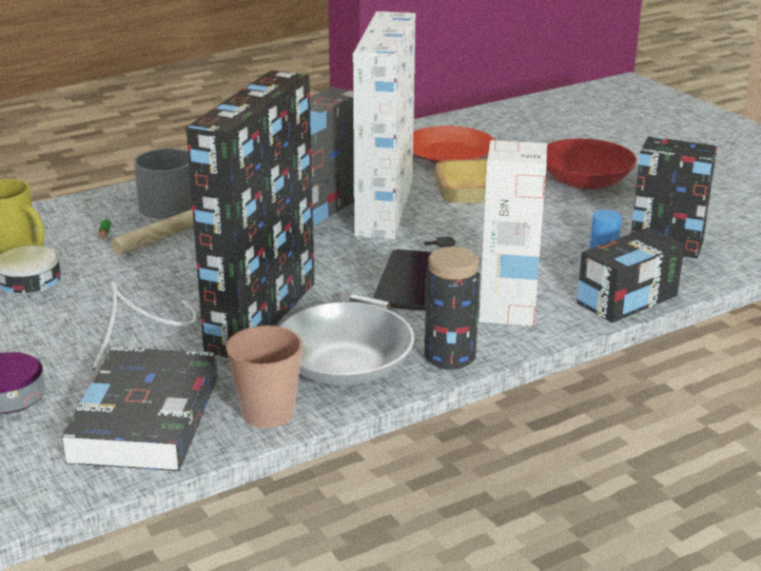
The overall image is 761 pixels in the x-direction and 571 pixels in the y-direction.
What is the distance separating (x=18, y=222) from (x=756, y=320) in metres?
1.885

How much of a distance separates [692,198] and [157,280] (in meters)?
0.742

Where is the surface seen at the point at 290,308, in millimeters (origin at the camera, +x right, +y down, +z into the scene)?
(-117, 30, 1567)

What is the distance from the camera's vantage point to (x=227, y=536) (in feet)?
7.230

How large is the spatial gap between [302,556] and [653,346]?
1058 mm

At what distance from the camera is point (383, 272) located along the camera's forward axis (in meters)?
1.643

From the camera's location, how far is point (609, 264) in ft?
4.979

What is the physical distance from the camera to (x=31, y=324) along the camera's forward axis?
153.2 cm

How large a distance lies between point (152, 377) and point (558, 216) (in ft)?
2.396

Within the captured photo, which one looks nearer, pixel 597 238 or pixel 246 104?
pixel 246 104

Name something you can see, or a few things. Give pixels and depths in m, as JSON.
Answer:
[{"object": "cup", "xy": [265, 382], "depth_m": 1.296}, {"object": "jar", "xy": [452, 307], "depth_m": 1.395}]

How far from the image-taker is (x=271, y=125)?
55.69 inches

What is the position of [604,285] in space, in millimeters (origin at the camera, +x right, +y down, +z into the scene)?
(284, -1, 1531)

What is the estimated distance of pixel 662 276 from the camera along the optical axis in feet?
5.138

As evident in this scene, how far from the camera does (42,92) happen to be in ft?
14.153

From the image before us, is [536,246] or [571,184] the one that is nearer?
[536,246]

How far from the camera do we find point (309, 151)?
1533 mm
